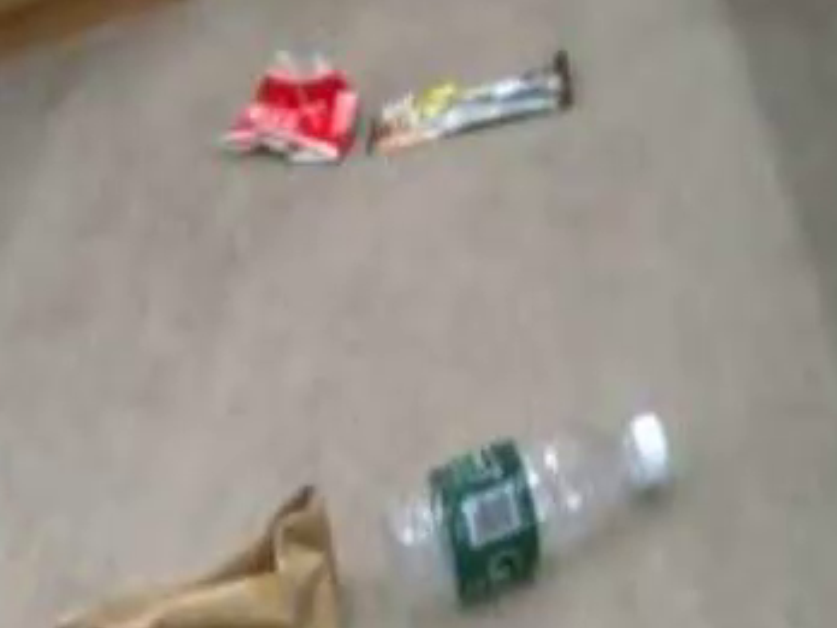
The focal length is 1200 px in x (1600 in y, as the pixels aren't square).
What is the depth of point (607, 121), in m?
1.10
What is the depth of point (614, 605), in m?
0.70
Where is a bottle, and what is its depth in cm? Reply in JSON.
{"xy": [506, 504], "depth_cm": 71.1}
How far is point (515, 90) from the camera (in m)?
1.19
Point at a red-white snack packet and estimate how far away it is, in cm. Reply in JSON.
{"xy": [297, 119], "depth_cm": 126.4}
